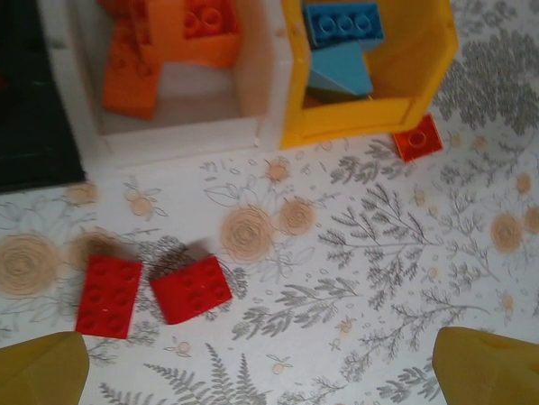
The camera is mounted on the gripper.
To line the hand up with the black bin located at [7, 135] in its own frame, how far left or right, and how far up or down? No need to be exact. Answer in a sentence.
Aligning the claw with the black bin located at [7, 135] in gripper coordinates takes 16 cm to the left and 2 cm up.
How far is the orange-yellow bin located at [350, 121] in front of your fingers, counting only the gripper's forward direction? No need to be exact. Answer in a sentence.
Along the tool axis, the orange-yellow bin located at [350, 121] sits beyond the tool tip by 18 cm.
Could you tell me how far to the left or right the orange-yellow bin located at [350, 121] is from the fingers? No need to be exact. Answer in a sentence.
Measured sideways from the fingers, the position of the orange-yellow bin located at [350, 121] is 7 cm to the right.
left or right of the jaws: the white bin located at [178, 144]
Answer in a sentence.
To reach the white bin located at [178, 144], the hand has to go left.
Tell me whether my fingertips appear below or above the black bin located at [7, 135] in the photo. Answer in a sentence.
The fingertips appear below the black bin located at [7, 135] in the photo.
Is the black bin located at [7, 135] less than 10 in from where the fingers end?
Yes.
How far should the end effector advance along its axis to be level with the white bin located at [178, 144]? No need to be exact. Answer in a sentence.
The forward offset of the white bin located at [178, 144] from the gripper's fingertips along the approach axis is 14 cm.
